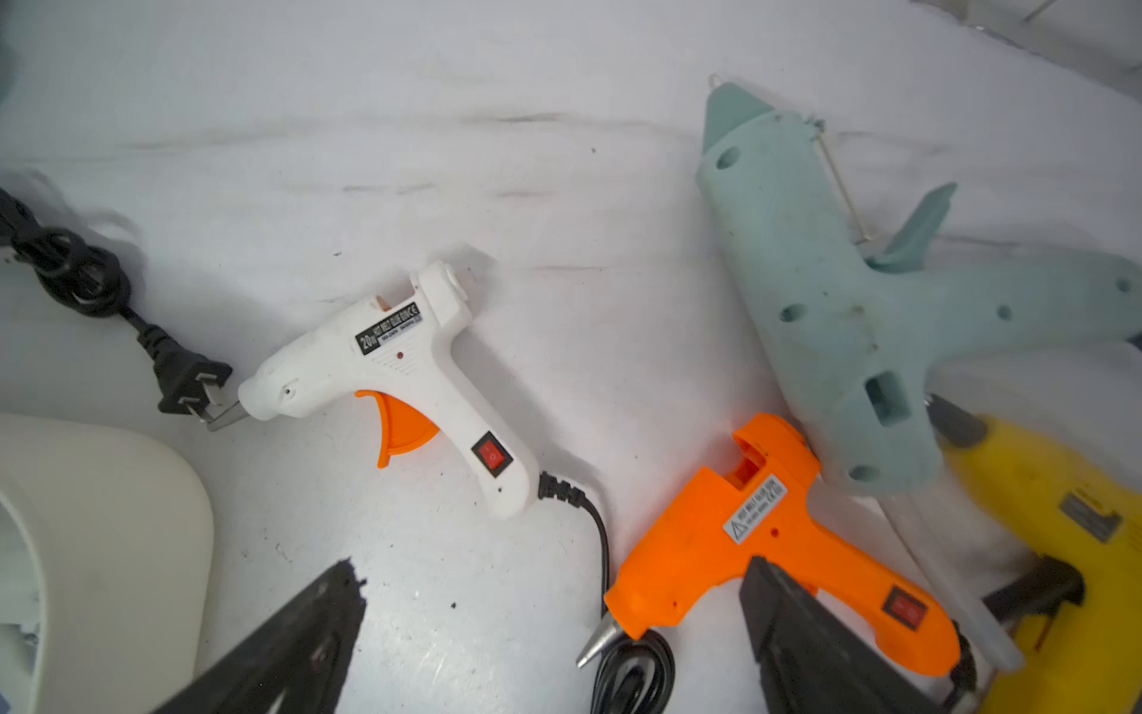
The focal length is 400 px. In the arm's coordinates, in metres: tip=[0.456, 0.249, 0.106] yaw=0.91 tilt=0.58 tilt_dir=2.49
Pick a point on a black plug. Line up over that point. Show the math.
Black plug: pixel (185, 384)
Going straight down, the gripper lands at: (563, 506)
Error right in the image ≈ -0.169 m
Error up in the image ≈ 0.047 m
Image right, in the arm's axes = (cos(yaw), sin(yaw)) = (cos(0.91), sin(0.91)) = (0.614, 0.790)
Image up, in the arm's axes = (-sin(yaw), cos(yaw)) = (-0.790, 0.614)
Move = error right × image right + error up × image up = -0.169 × (0.614, 0.790) + 0.047 × (-0.790, 0.614) = (-0.141, -0.105) m
New position = tip + move = (0.456, 0.249) + (-0.141, -0.105) = (0.315, 0.144) m
Distance to move = √((-0.141)² + (-0.105)²) = 0.176 m
Lined up before moving (within 0.02 m)? 0.176 ≥ 0.02, so no
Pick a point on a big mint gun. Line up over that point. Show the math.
Big mint gun: pixel (833, 308)
Going straight down, the gripper lands at: (563, 506)
Error right in the image ≈ 0.098 m
Error up in the image ≈ 0.074 m
Image right, in the arm's axes = (cos(yaw), sin(yaw)) = (cos(0.91), sin(0.91)) = (0.614, 0.790)
Image up, in the arm's axes = (-sin(yaw), cos(yaw)) = (-0.790, 0.614)
Move = error right × image right + error up × image up = 0.098 × (0.614, 0.790) + 0.074 × (-0.790, 0.614) = (0.002, 0.123) m
New position = tip + move = (0.456, 0.249) + (0.002, 0.123) = (0.458, 0.372) m
Distance to move = √(0.002² + 0.123²) = 0.123 m
Lined up before moving (within 0.02 m)? 0.123 ≥ 0.02, so no
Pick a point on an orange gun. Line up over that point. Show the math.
Orange gun: pixel (709, 544)
Going straight down, the gripper lands at: (563, 506)
Error right in the image ≈ 0.058 m
Error up in the image ≈ -0.009 m
Image right, in the arm's axes = (cos(yaw), sin(yaw)) = (cos(0.91), sin(0.91)) = (0.614, 0.790)
Image up, in the arm's axes = (-sin(yaw), cos(yaw)) = (-0.790, 0.614)
Move = error right × image right + error up × image up = 0.058 × (0.614, 0.790) + (-0.009) × (-0.790, 0.614) = (0.043, 0.040) m
New position = tip + move = (0.456, 0.249) + (0.043, 0.040) = (0.499, 0.289) m
Distance to move = √(0.043² + 0.040²) = 0.059 m
Lined up before moving (within 0.02 m)? 0.059 ≥ 0.02, so no
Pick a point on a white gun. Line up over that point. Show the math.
White gun: pixel (402, 371)
Going straight down, the gripper lands at: (563, 506)
Error right in the image ≈ -0.066 m
Error up in the image ≈ 0.052 m
Image right, in the arm's axes = (cos(yaw), sin(yaw)) = (cos(0.91), sin(0.91)) = (0.614, 0.790)
Image up, in the arm's axes = (-sin(yaw), cos(yaw)) = (-0.790, 0.614)
Move = error right × image right + error up × image up = -0.066 × (0.614, 0.790) + 0.052 × (-0.790, 0.614) = (-0.082, -0.020) m
New position = tip + move = (0.456, 0.249) + (-0.082, -0.020) = (0.374, 0.229) m
Distance to move = √((-0.082)² + (-0.020)²) = 0.084 m
Lined up before moving (within 0.02 m)? 0.084 ≥ 0.02, so no
